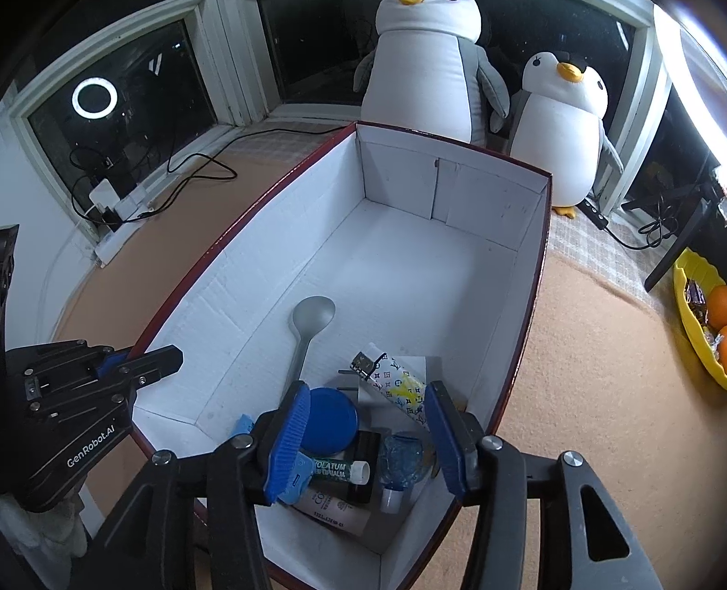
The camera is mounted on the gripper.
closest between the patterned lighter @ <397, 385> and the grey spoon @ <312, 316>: The patterned lighter
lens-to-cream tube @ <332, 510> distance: 14.3 centimetres
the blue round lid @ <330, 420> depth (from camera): 18.1 centimetres
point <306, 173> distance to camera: 21.4 centimetres
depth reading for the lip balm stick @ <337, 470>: 15.0 centimetres
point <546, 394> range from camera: 18.8 centimetres
